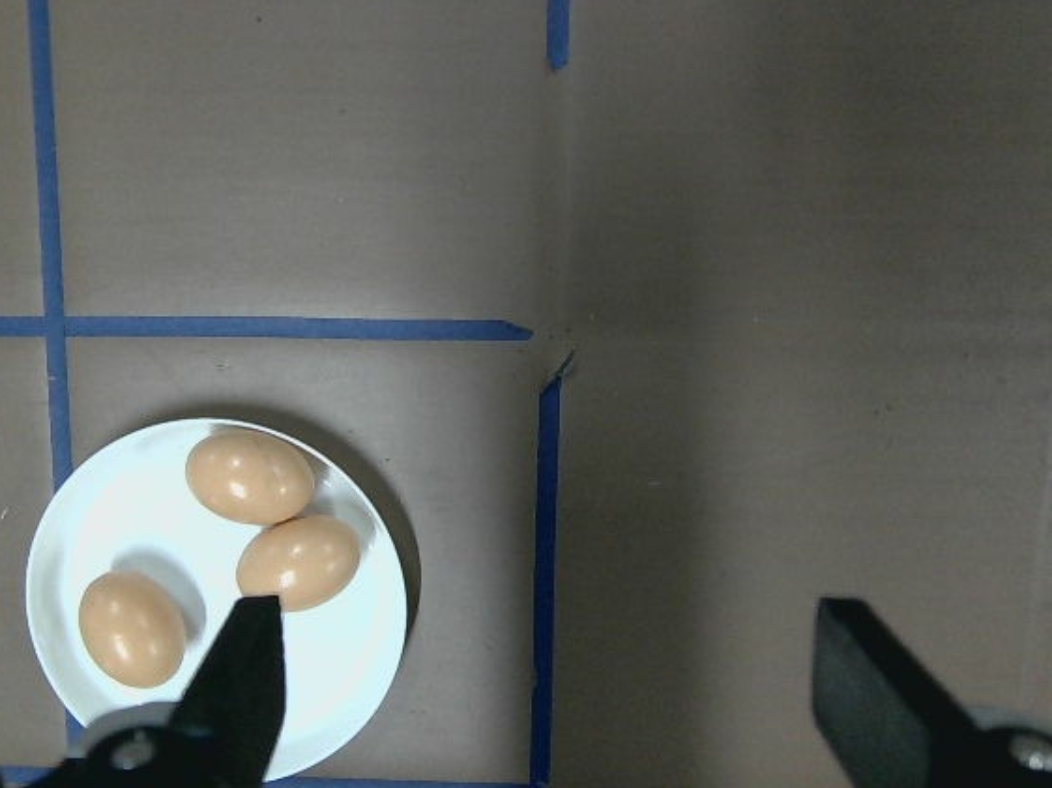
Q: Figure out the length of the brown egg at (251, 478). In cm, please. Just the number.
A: 5.8
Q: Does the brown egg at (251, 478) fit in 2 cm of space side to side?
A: No.
